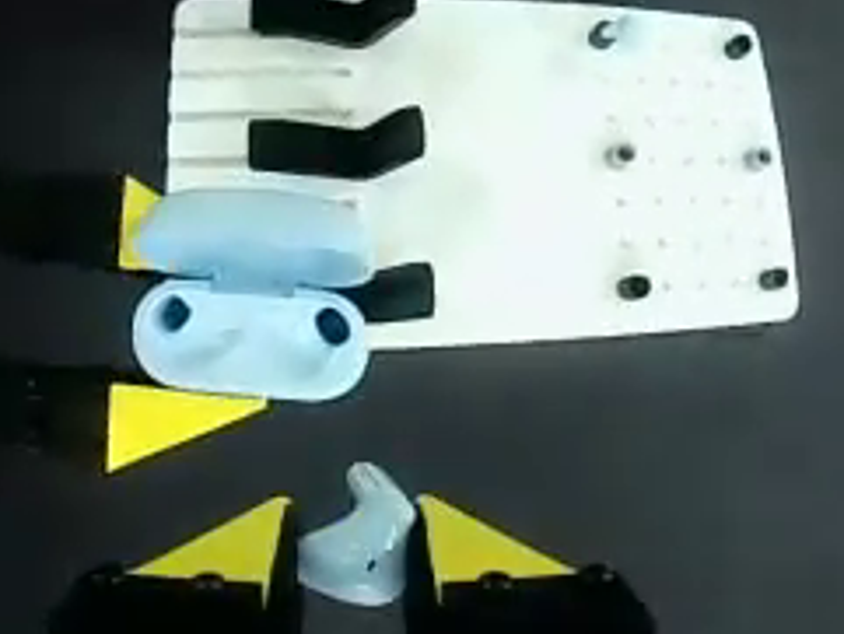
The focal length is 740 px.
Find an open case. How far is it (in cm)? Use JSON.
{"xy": [250, 341], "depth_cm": 15.2}
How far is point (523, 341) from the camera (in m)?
0.310
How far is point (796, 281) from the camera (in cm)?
33.6
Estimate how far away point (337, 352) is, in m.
0.152
